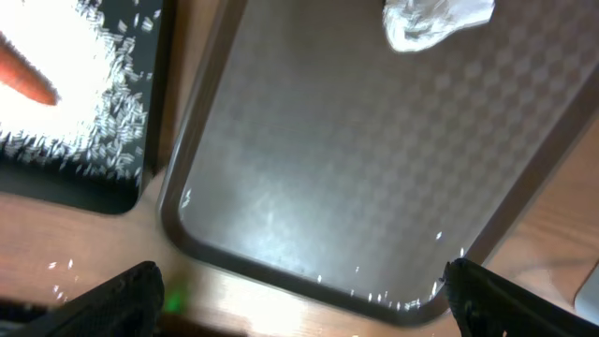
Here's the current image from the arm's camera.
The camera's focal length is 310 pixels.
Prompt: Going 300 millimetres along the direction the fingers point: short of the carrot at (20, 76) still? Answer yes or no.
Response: No.

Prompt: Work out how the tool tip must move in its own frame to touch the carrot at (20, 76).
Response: It's 20.7 centimetres left, 3.6 centimetres up and 15.8 centimetres forward.

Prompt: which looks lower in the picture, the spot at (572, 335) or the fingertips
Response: In the picture, the spot at (572, 335) appears lower than the fingertips.

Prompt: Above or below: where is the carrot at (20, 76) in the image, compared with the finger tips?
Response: In the image, the carrot at (20, 76) is above the finger tips.

